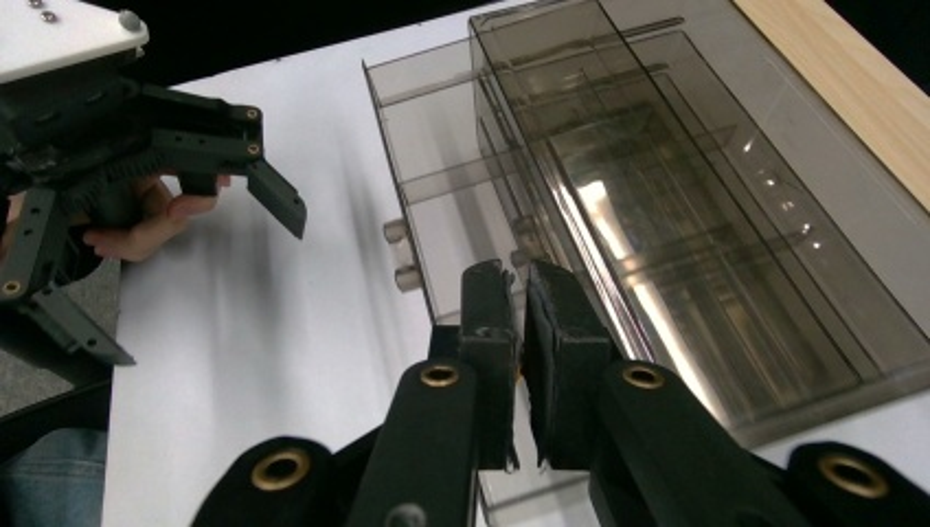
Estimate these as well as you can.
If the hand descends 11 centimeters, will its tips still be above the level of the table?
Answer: Yes.
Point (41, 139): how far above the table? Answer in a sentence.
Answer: Its height is 13.0 centimeters.
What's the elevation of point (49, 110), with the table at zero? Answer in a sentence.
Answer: Its height is 14.1 centimeters.
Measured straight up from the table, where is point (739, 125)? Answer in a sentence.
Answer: It's 5.6 centimeters up.
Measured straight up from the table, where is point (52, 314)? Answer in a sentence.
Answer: It's 11.1 centimeters up.
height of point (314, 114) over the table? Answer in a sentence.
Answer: It's 0.0 centimeters up.
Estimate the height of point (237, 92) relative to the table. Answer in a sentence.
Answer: It's 0.0 centimeters up.
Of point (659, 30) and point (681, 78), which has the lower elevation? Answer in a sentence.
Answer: It's point (681, 78).
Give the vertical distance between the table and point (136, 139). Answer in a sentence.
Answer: Its height is 11.3 centimeters.
